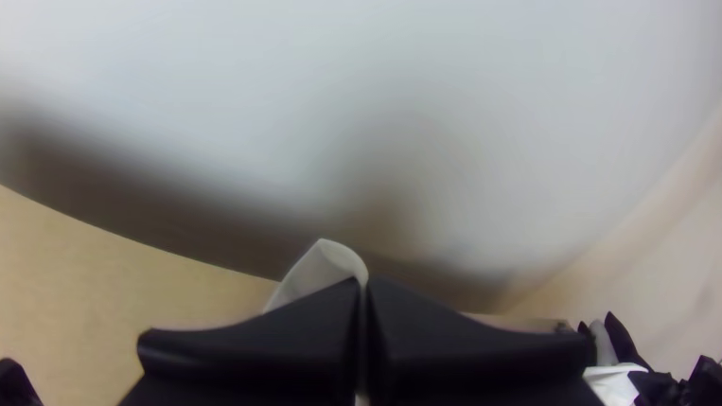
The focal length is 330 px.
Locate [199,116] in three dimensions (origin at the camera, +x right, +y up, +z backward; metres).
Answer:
(-0.176, 0.094, -0.316)

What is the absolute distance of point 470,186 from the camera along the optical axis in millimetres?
475

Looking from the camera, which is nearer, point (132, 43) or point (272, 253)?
point (132, 43)

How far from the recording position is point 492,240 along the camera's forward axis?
1.997 feet

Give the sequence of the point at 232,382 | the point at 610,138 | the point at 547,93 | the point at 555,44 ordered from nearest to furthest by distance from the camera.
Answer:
the point at 232,382 < the point at 555,44 < the point at 547,93 < the point at 610,138

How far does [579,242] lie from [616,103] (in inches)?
21.00

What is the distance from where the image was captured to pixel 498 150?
17.08 inches

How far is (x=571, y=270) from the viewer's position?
0.995 meters

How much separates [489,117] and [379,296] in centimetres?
38.0

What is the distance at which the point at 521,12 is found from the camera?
0.291 metres

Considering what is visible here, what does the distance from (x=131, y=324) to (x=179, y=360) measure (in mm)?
162

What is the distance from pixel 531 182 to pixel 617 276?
98.9 cm

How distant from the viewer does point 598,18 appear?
29.9cm

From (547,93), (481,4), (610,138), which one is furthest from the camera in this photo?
(610,138)

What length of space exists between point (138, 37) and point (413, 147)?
1.124ft

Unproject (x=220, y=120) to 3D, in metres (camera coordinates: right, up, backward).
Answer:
(-0.153, 0.090, -0.326)

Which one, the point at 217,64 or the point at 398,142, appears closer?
the point at 217,64

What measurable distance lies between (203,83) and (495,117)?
0.352 meters

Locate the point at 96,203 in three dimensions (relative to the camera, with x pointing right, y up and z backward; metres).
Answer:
(-0.372, -0.001, -0.349)

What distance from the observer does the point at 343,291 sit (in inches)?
3.31

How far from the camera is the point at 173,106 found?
299 millimetres

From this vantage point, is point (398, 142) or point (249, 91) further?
point (398, 142)

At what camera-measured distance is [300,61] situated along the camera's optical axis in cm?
30.0
